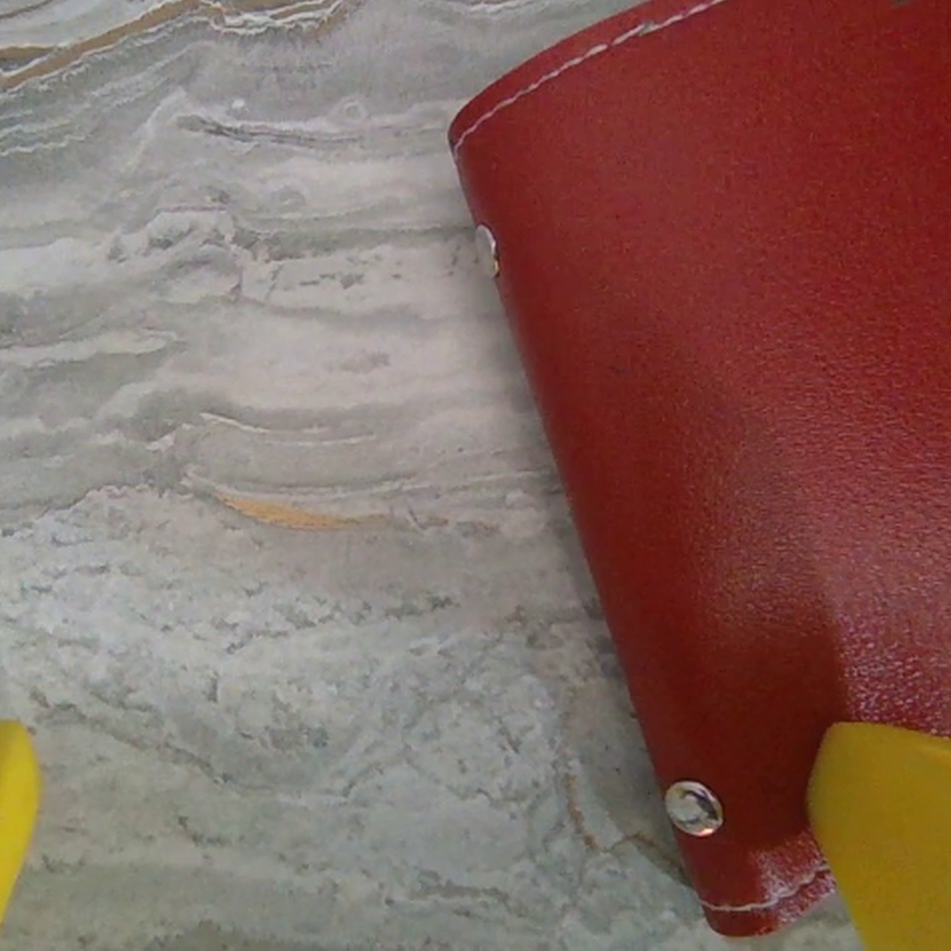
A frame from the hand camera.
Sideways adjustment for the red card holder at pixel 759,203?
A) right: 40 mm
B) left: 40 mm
A
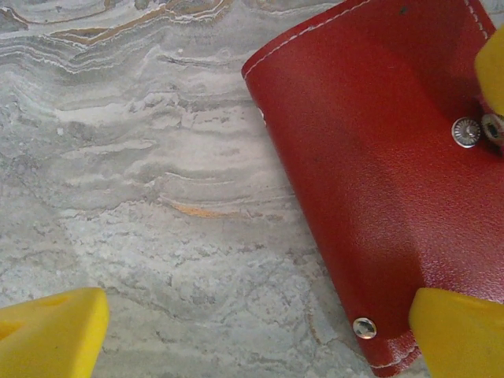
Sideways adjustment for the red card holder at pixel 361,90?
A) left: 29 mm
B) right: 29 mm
B
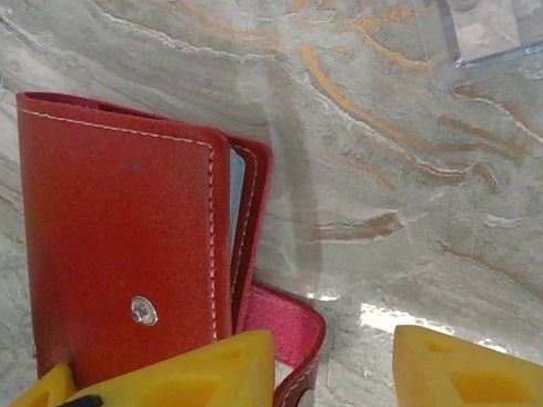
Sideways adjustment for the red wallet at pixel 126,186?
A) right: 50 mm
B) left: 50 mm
B
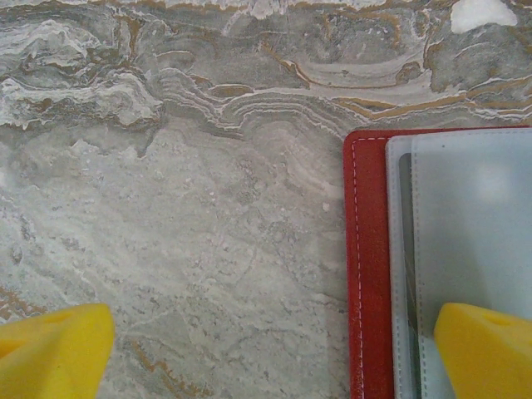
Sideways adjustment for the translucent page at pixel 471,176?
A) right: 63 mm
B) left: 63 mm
A
